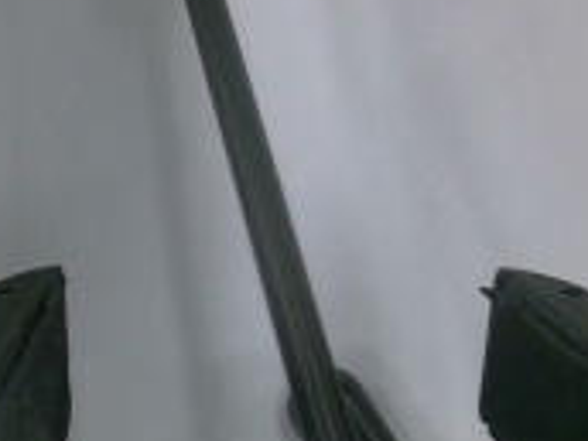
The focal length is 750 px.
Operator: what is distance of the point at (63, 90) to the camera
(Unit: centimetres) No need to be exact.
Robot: 17 centimeters
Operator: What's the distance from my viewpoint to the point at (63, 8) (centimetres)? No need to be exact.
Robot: 18 centimeters
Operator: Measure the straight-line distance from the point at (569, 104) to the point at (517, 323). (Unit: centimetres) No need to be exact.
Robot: 10 centimeters
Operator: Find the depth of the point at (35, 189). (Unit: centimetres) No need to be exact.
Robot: 17 centimeters
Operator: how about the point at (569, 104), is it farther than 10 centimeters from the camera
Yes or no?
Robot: Yes
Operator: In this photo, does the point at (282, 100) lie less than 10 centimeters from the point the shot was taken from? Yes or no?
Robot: No
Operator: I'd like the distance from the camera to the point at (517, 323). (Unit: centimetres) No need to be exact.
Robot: 9 centimeters
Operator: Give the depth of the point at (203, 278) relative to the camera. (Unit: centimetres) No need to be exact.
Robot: 17 centimeters
